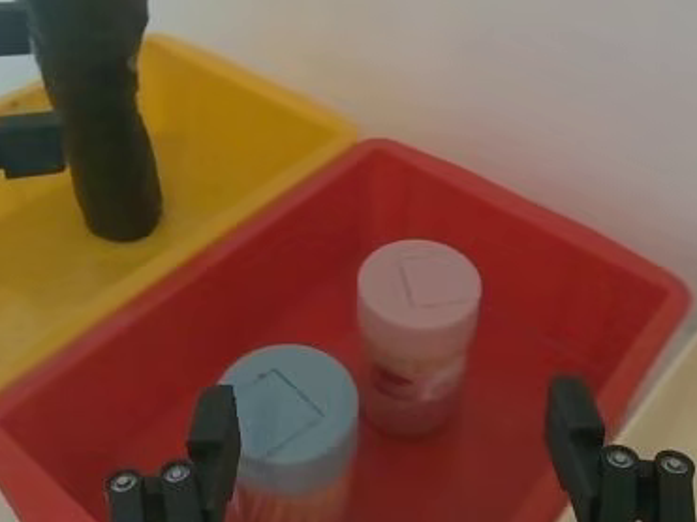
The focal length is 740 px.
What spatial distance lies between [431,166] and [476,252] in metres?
0.050

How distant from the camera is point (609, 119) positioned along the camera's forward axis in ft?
1.199

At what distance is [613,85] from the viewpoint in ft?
1.165

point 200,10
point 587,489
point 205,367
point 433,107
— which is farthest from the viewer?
point 200,10

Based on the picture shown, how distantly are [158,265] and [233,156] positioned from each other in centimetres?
15.5

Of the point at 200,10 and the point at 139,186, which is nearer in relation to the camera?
the point at 139,186

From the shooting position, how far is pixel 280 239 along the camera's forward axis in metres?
0.364

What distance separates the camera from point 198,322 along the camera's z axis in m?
0.340

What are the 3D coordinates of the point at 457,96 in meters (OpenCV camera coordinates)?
(0.062, -0.094, 0.419)

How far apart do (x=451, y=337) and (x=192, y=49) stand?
0.889 feet

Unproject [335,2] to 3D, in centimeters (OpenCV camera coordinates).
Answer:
(-0.8, -15.6, 44.0)

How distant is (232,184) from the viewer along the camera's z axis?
0.466 metres

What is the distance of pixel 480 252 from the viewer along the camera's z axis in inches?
14.89

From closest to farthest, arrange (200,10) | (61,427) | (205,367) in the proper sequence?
(61,427) → (205,367) → (200,10)

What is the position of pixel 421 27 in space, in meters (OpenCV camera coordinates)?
(0.041, -0.132, 0.411)

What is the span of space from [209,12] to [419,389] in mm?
328

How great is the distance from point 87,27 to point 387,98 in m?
0.185

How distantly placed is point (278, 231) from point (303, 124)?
0.085m

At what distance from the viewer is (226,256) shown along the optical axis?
0.336 metres

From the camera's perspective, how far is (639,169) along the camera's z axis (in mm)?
369

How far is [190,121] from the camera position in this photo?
474 mm

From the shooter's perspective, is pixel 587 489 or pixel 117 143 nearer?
pixel 587 489

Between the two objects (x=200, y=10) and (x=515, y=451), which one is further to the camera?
(x=200, y=10)
